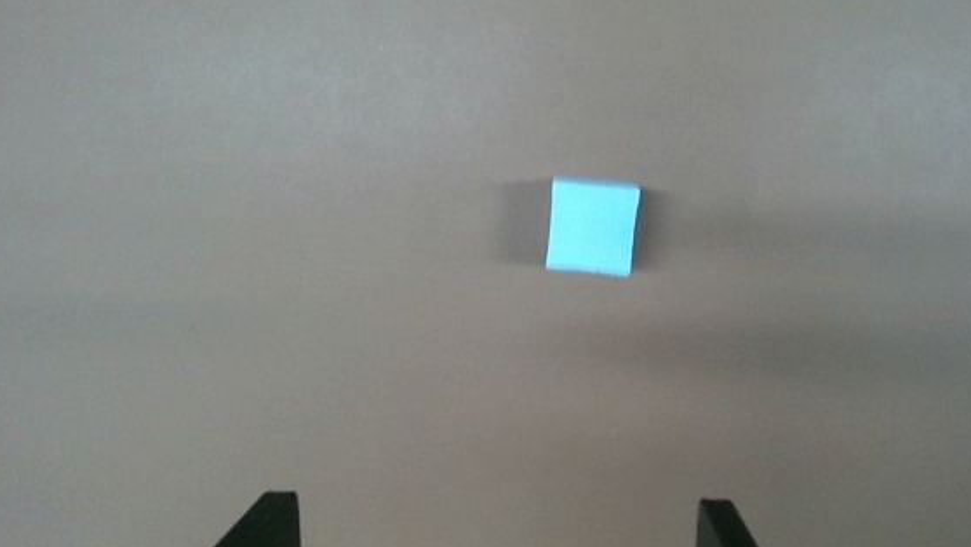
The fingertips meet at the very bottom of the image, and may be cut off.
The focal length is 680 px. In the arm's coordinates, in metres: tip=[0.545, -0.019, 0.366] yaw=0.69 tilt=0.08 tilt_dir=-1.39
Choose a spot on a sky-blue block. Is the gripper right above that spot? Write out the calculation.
Sky-blue block: pixel (592, 230)
Where the gripper would land: (545, 287)
Gap right in the image ~ 0.035 m
Gap up in the image ~ 0.049 m
Image right, in the arm's axes = (cos(yaw), sin(yaw)) = (cos(0.69), sin(0.69)) = (0.771, 0.637)
Image up, in the arm's axes = (-sin(yaw), cos(yaw)) = (-0.637, 0.771)
Move = gap right * image right + gap up * image up = 0.035 * (0.771, 0.637) + 0.049 * (-0.637, 0.771) = (-0.004, 0.060) m
Goal = tip + move = (0.545, -0.019) + (-0.004, 0.060) = (0.541, 0.041) m
Length of the move = sqrt((-0.004)**2 + 0.060**2) = 0.060 m
Lined up (within 0.02 m)? 0.060 >= 0.02, so no
